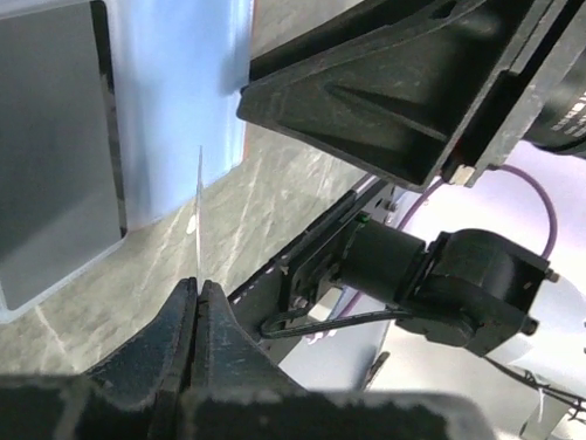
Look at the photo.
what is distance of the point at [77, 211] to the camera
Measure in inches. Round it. 6
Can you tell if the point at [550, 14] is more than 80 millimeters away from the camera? Yes
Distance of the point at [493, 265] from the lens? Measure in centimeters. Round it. 38
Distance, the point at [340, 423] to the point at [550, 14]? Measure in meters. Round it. 0.18
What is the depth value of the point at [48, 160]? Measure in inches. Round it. 6
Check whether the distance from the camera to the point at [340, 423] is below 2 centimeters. No
